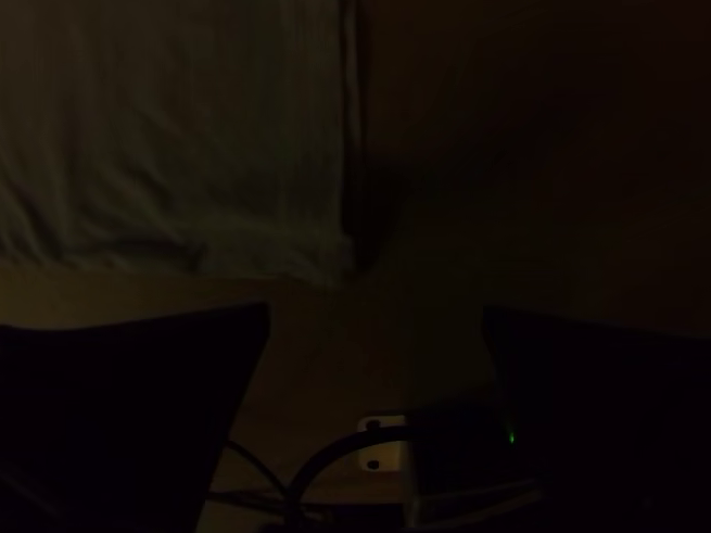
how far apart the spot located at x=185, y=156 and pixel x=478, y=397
0.184 meters
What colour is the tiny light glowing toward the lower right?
The tiny light is green.
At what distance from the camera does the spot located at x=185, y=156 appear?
0.134 meters
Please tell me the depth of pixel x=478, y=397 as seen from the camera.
0.186 meters
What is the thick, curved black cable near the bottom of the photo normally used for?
A cable like that normally carries electrical power or signals between devices.
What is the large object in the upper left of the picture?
A piece of cloth
